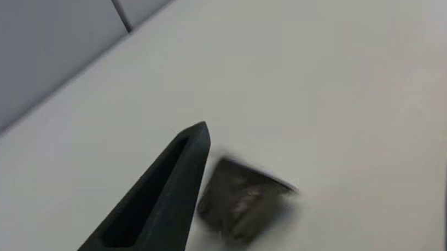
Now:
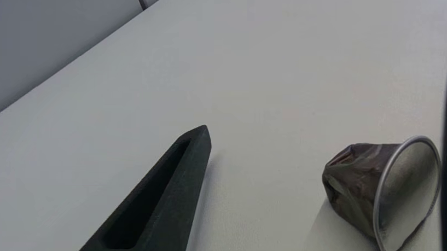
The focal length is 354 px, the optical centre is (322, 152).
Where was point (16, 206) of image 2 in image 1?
[8, 224]
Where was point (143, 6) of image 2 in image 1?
[128, 29]
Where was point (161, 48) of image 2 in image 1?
[141, 74]
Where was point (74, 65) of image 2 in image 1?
[63, 90]
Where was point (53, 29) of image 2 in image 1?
[43, 60]
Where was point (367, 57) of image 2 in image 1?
[327, 83]
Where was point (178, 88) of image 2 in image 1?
[153, 113]
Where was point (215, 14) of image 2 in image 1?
[193, 39]
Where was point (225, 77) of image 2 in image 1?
[196, 102]
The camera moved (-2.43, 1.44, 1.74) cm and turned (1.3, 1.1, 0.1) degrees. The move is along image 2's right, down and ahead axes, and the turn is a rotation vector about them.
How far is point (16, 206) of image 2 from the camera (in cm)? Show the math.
Match in image 1: (8, 224)
Lens distortion: small
Corrected for the turn = (8, 224) rotated by (-1.3, -1.1, -0.1) degrees = (-6, 234)
Disparity in y = 234 - 206 = 28 px
Pixels from centre = 234 - 152 = 82 px
Depth = (focal length * move down - pixels from centre * move ahead) / disparity = (354 * 1.44 - 82 * 1.74) / 28 = (509.76 - 142.68) / 28 = 367.08 / 28 = 13.1 cm
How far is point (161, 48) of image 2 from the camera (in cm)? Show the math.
Match in image 1: (141, 74)
Lens distortion: small
Corrected for the turn = (141, 74) rotated by (-1.3, -1.1, -0.1) degrees = (133, 82)
Disparity in y = 82 - 48 = 34 px
Pixels from centre = 82 - 152 = -70 px
Depth = (focal length * move down - pixels from centre * move ahead) / disparity = (354 * 1.44 - (-70) * 1.74) / 34 = (509.76 - (-121.8)) / 34 = 631.56 / 34 = 18.6 cm
